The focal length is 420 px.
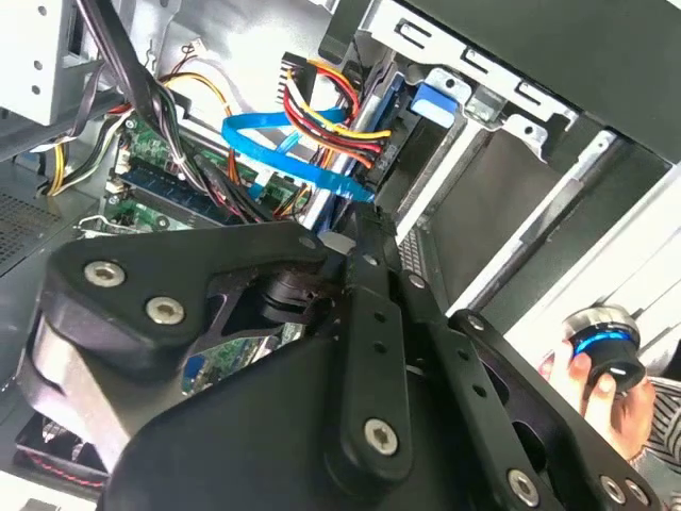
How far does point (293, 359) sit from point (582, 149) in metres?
0.13

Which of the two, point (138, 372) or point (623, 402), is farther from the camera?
point (623, 402)

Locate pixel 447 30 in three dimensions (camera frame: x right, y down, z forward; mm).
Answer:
(35, -72, 135)

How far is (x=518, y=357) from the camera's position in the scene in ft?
0.36

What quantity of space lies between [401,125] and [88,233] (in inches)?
11.42

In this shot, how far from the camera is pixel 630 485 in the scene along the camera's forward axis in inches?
3.18

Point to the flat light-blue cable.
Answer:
(282, 149)

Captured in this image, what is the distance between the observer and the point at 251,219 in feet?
0.92

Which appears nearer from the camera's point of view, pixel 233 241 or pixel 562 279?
pixel 233 241

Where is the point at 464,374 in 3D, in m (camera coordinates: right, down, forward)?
(0.026, 0.025, 0.088)

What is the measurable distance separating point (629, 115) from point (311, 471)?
0.494 ft

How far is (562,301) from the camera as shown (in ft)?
1.30

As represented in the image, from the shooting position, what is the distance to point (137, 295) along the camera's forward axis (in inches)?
2.77

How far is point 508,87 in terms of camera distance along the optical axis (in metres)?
0.14

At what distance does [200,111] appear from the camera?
0.32 metres

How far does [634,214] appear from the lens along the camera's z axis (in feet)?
1.14

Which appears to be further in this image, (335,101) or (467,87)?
(335,101)

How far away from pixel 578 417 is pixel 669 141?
108 millimetres
